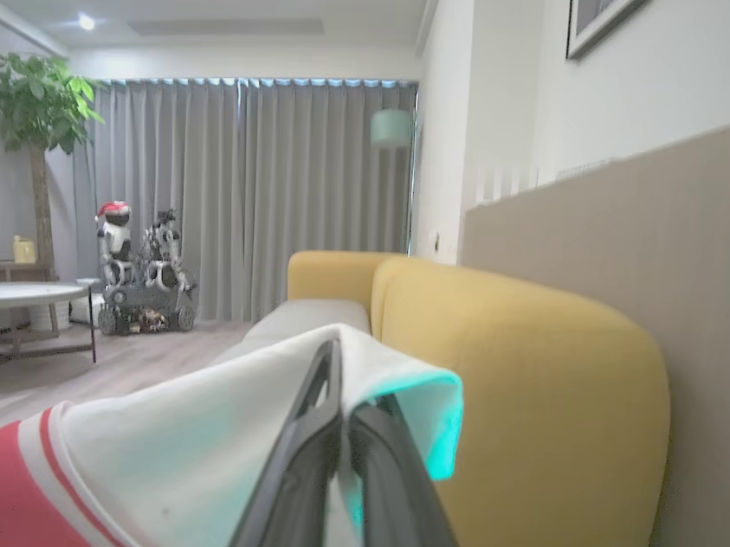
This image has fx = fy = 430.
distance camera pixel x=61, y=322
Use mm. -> approx. 3094 millimetres
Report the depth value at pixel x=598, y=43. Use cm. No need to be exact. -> approx. 136 centimetres
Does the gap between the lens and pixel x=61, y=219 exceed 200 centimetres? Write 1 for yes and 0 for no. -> 1
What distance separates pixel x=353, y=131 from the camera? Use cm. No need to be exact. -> approx. 382 centimetres
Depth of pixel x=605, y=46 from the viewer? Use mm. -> approx. 1316 millimetres
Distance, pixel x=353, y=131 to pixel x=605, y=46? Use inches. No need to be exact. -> approx. 106 inches
